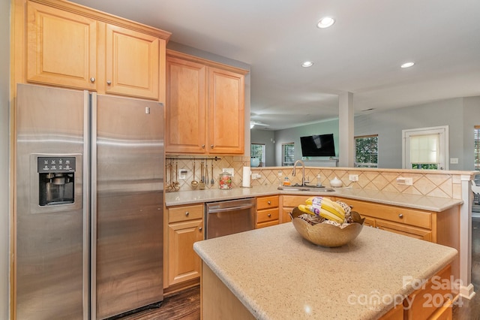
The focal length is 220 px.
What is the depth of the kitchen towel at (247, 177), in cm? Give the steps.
Opposite edges: (247, 166), (246, 187)
Actual span ≈ 28.4 cm
Span in pixels = √((247 − 246)² + (187 − 166)²) = 21 px
Depth = focal length × actual span / span in pixels = 220 × 28.4 / 21 = 297.5 cm
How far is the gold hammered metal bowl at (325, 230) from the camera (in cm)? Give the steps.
Opposite edges: (291, 219), (363, 224)
Actual span ≈ 30.2 cm
Span in pixels = √((363 − 291)² + (224 − 219)²) = 72 px
Depth = focal length × actual span / span in pixels = 220 × 30.2 / 72 = 92.3 cm
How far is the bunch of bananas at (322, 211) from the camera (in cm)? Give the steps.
Opposite edges: (298, 205), (346, 220)
Actual span ≈ 21.9 cm
Span in pixels = √((346 − 298)² + (220 − 205)²) = 50 px
Depth = focal length × actual span / span in pixels = 220 × 21.9 / 50 = 96.4 cm
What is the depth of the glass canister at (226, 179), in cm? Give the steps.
Opposite edges: (225, 171), (225, 189)
Actual span ≈ 22.2 cm
Span in pixels = 189 − 171 = 18 px
Depth = focal length × actual span / span in pixels = 220 × 22.2 / 18 = 271.3 cm
